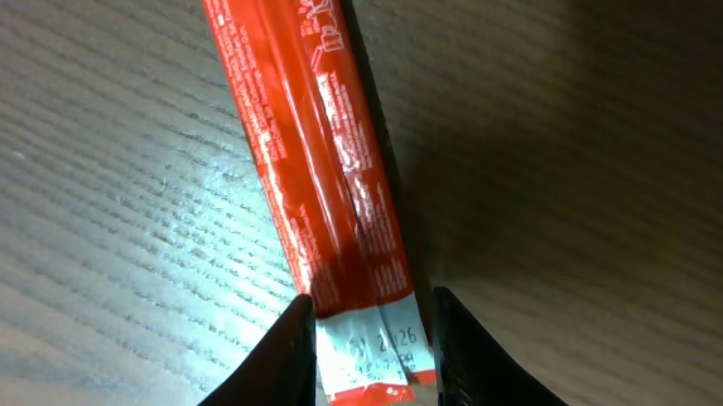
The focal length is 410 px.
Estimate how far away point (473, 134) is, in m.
0.099
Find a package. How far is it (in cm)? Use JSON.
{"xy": [284, 51], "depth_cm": 8.7}
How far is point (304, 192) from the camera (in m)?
0.092
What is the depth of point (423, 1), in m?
0.093
